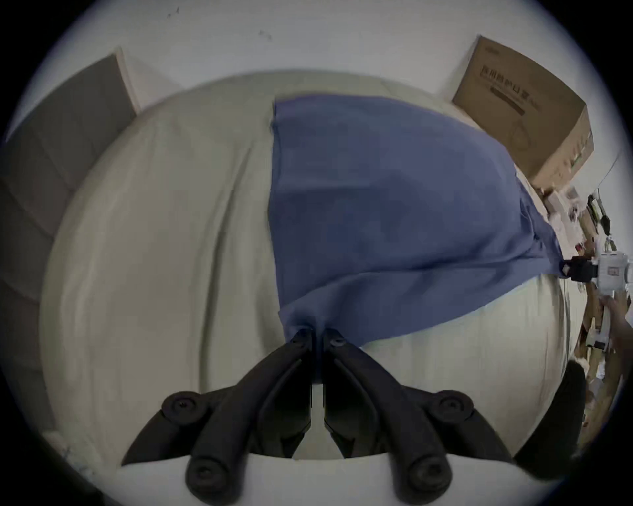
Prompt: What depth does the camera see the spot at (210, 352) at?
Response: 0.105 m

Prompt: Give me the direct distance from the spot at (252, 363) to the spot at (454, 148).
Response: 0.342 m

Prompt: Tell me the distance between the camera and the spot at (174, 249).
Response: 0.133 m

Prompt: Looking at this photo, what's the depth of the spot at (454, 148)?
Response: 0.194 m

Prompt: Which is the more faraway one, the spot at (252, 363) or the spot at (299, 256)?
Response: the spot at (299, 256)

